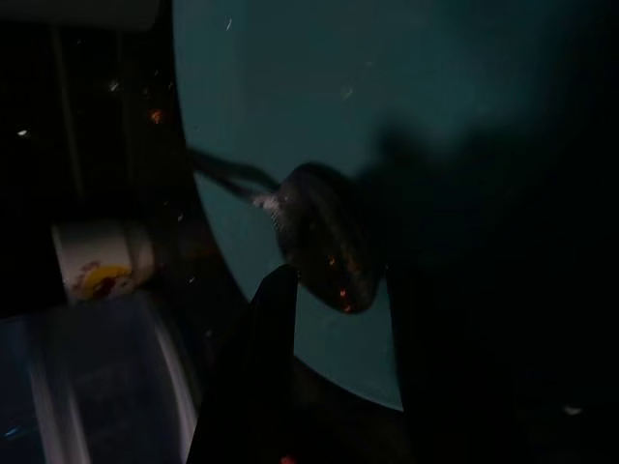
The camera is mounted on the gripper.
What depth would a depth sensor at the camera report for point (84,435)? [cm] Tell me briefly.
Answer:
The camera is separated from point (84,435) by 30.0 cm.
Does the gap between the lens and point (297,225) exceed 7 cm?
Answer:
yes
Tell me the distance from the viewpoint to point (217,132). [cm] Use a full sentence.
Answer:
In this image, the depth of point (217,132) is roughly 18.0 cm.
From the camera, how far is point (239,243)? [cm] Tell me briefly.
Answer:
Looking through the camera, point (239,243) is about 18.3 cm away.
Say which is more distant from the camera: point (147,299) or point (374,56). Use a full sentence.
Answer:
Comparing point (374,56) and point (147,299), the more distant object is point (147,299).
From the camera, how far is point (289,275)? [cm] Tell me briefly.
Answer:
The camera depth at point (289,275) is 10.7 cm.
Compute the norm of the vector from point (239,243) to point (289,275). [cm] Tell me briefly.
Answer:
The distance separating point (239,243) and point (289,275) is roughly 8.1 cm.
